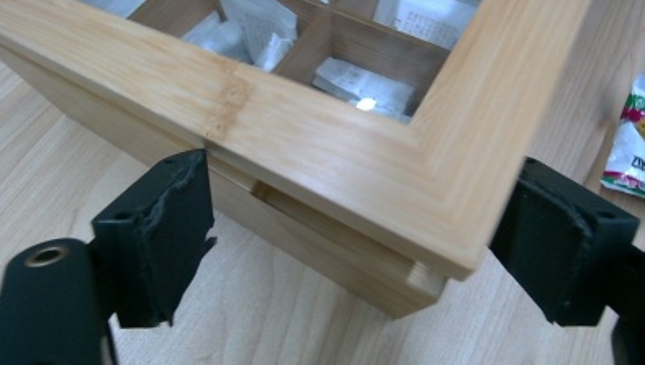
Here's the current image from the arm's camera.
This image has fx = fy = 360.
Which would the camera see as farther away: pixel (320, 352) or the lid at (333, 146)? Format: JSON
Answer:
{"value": "pixel (320, 352)"}
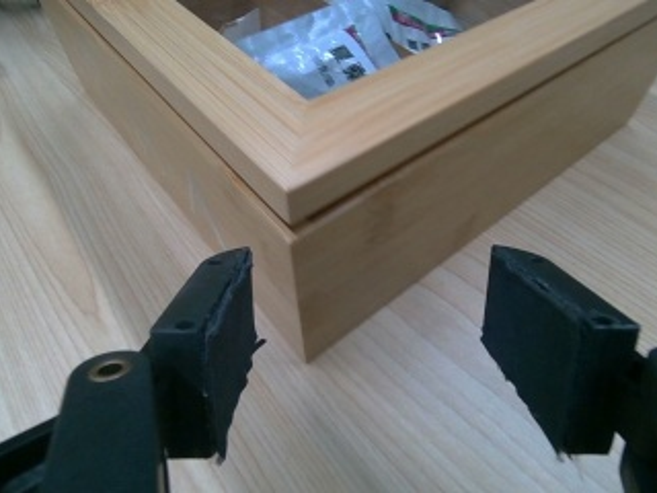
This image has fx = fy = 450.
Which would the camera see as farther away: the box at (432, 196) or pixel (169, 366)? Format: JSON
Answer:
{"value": "box at (432, 196)"}
